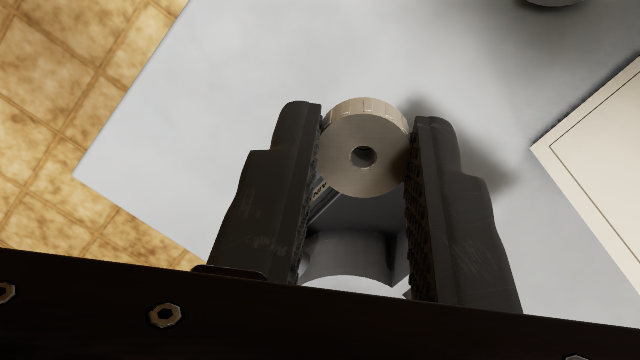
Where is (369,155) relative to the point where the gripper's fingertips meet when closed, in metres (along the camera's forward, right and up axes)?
(-0.001, 0.001, -0.004)

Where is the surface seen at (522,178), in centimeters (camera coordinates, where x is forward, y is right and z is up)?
(34.9, 12.0, 0.1)

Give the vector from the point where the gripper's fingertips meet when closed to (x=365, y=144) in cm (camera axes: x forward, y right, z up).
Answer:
(-1.0, 0.0, -0.2)

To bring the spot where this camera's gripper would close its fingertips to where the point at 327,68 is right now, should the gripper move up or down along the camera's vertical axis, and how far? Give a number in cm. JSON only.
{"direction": "up", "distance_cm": 5.1}

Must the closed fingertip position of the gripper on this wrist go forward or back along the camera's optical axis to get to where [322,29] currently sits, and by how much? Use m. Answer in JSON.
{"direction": "forward", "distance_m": 0.149}

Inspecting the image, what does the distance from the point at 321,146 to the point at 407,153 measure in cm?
2.3

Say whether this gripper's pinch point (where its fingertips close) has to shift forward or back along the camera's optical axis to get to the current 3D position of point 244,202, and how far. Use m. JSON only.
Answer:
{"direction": "back", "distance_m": 0.048}

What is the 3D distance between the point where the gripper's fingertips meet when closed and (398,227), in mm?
134

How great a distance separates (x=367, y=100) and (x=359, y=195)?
2.6cm

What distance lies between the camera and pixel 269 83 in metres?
0.331

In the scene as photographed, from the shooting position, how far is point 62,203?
4.424 ft

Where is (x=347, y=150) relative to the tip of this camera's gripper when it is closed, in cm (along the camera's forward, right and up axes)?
(-0.9, -0.5, -0.3)

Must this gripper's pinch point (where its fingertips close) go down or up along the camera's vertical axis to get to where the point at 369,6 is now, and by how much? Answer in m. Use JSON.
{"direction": "up", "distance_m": 0.079}

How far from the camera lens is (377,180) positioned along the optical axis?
159mm

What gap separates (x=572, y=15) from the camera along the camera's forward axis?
298 mm

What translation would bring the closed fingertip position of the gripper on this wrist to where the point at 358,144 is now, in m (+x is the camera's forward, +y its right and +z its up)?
(-0.010, -0.002, -0.002)

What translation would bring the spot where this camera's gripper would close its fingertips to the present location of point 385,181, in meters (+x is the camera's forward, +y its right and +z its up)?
(-0.005, 0.006, -0.011)

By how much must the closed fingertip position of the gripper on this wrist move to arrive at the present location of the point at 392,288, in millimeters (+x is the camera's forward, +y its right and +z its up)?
(100, 20, -60)

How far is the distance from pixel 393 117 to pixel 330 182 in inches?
0.98

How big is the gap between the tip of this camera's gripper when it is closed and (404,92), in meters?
0.172
